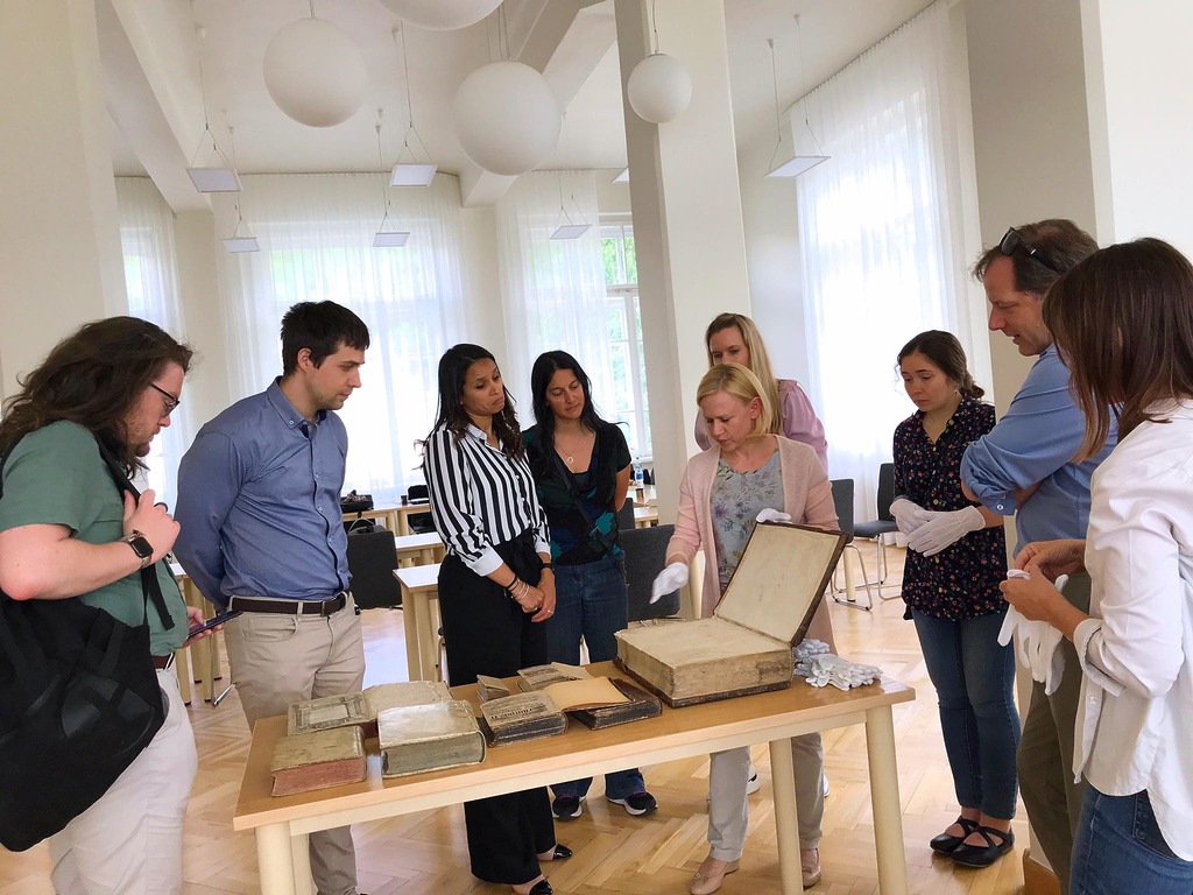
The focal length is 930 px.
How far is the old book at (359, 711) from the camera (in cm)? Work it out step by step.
Edge pixels: (288, 730), (450, 693)
Physical size ≈ 32.7 cm
Size in the image = √((450 - 288)² + (730 - 693)²) = 166 px
Distance from the camera = focal length · physical size / size in the image = 930 · 32.7 / 166 = 183.2 cm
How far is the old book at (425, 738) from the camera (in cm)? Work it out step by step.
Edge pixels: (379, 745), (480, 729)
Physical size ≈ 17.4 cm
Size in the image = √((480 - 379)² + (745 - 729)²) = 102 px
Distance from the camera = focal length · physical size / size in the image = 930 · 17.4 / 102 = 158.6 cm
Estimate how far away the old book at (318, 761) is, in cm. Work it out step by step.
Edge pixels: (271, 768), (366, 754)
Physical size ≈ 16.0 cm
Size in the image = √((366 - 271)² + (768 - 754)²) = 96 px
Distance from the camera = focal length · physical size / size in the image = 930 · 16.0 / 96 = 155.0 cm
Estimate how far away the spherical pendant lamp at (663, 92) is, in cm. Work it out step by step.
Edge pixels: (659, 52), (659, 124)
Physical size ≈ 31.3 cm
Size in the image = 124 - 52 = 72 px
Distance from the camera = focal length · physical size / size in the image = 930 · 31.3 / 72 = 404.3 cm
